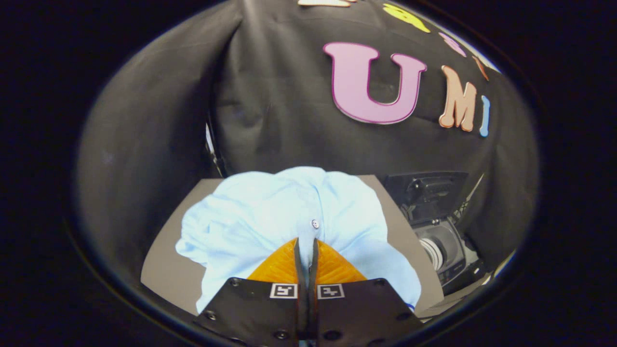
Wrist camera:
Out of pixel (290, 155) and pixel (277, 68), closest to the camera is pixel (277, 68).
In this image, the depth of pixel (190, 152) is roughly 239 mm.
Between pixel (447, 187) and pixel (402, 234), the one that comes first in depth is pixel (402, 234).
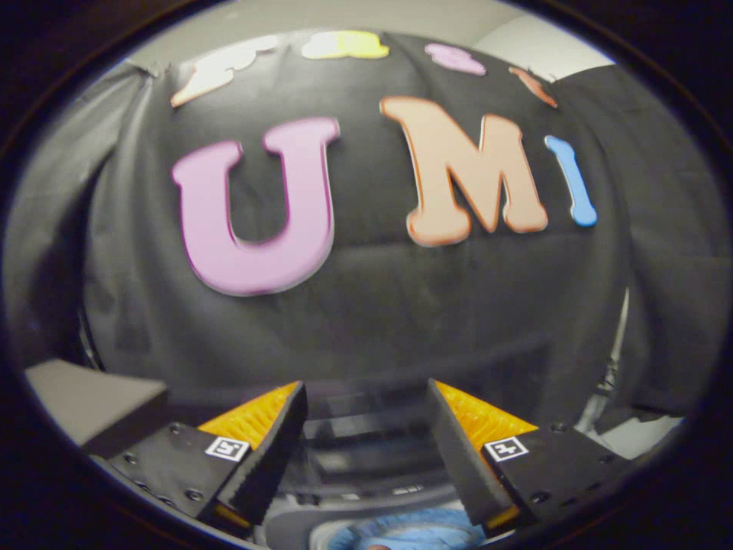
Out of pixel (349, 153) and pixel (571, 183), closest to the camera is pixel (349, 153).
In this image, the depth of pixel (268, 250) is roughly 341 mm.
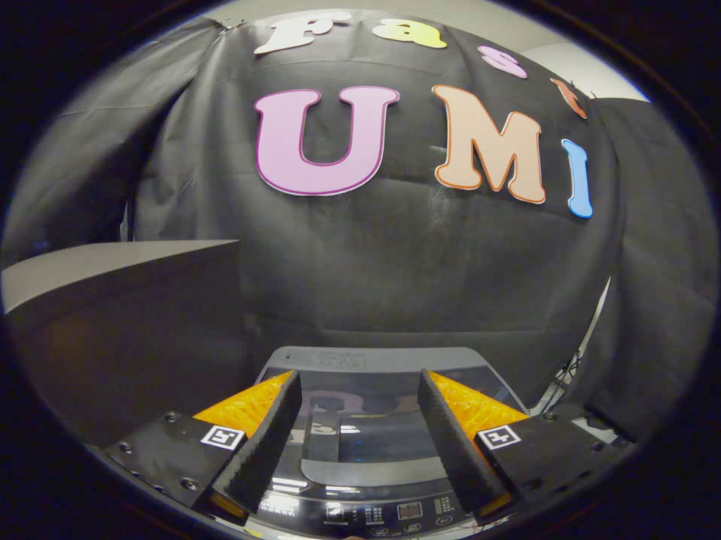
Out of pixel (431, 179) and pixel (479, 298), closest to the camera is pixel (431, 179).
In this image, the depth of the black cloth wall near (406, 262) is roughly 496 mm.
